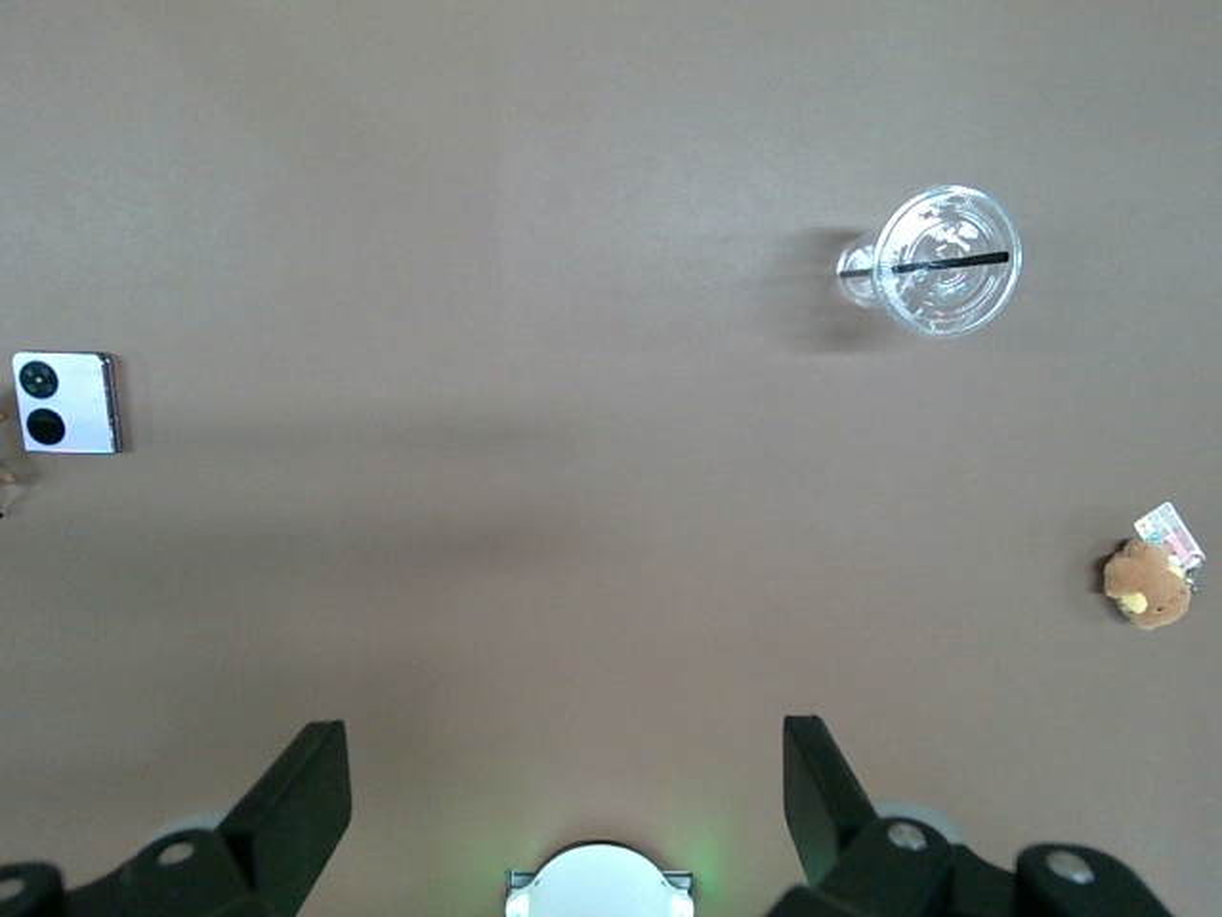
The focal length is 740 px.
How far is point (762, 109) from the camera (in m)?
0.591
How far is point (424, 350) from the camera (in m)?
0.628
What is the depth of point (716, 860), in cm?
73.8
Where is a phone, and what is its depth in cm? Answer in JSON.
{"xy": [67, 402], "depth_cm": 61.8}
